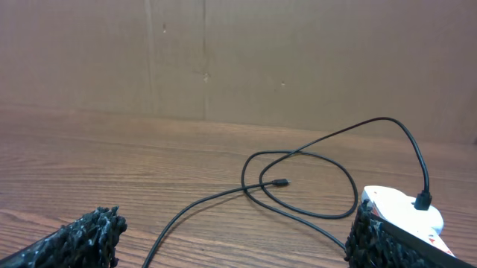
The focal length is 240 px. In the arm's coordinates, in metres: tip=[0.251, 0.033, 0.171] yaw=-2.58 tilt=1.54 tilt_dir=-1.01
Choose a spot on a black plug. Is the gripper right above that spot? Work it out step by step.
Black plug: at (425, 197)
Spot straight below the gripper: below the image
Offset right in the image: about 0.219 m
Offset up in the image: about 0.143 m
Image right, in the arm's axes = (cos(yaw), sin(yaw)) = (cos(-2.58), sin(-2.58)) = (-0.846, -0.533)
Image up, in the arm's axes = (-sin(yaw), cos(yaw)) = (0.533, -0.846)
Move = offset right * image right + offset up * image up = 0.219 * (-0.846, -0.533) + 0.143 * (0.533, -0.846) = (-0.109, -0.238) m
Target = tip + move = (0.251, 0.033) + (-0.109, -0.238) = (0.142, -0.205) m
Length of the move = sqrt((-0.109)^2 + (-0.238)^2) = 0.262 m
Lined up (within 0.02 m)? 0.262 >= 0.02, so no
